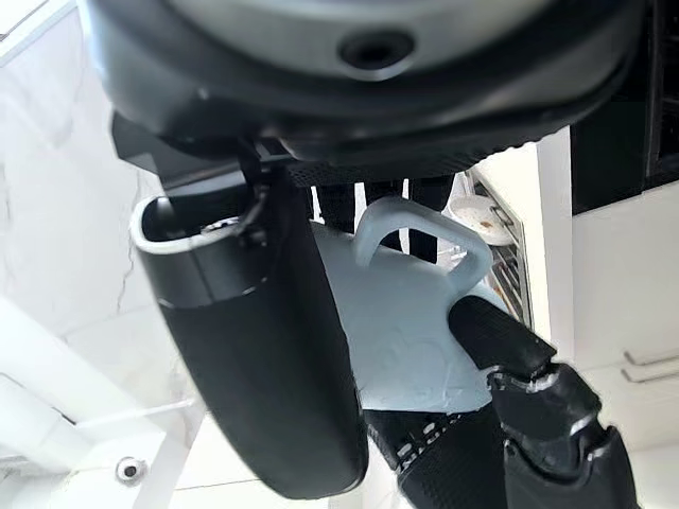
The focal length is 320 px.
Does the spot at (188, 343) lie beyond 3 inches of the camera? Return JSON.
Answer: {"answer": false}
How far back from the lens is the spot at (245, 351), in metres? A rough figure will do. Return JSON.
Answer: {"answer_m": 0.06}
